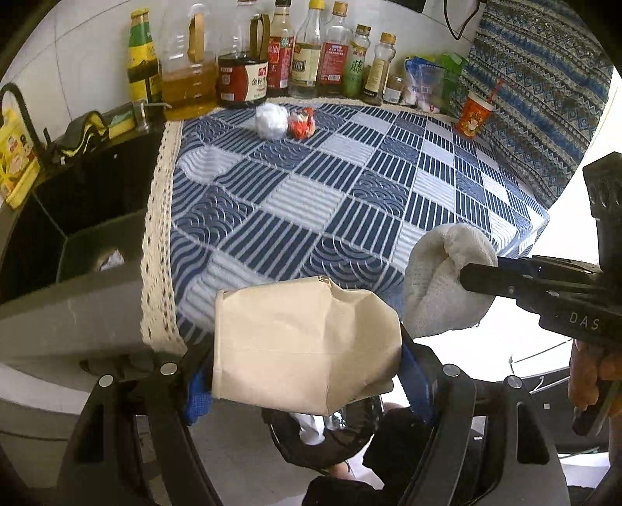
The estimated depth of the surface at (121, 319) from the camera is 16.5 cm.
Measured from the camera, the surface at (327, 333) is 9.4 cm away.
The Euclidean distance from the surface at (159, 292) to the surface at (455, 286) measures 23.3 cm.
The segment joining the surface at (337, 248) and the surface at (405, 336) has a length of 14.6 cm.
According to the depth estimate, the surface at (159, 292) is 18.1 cm from the camera.
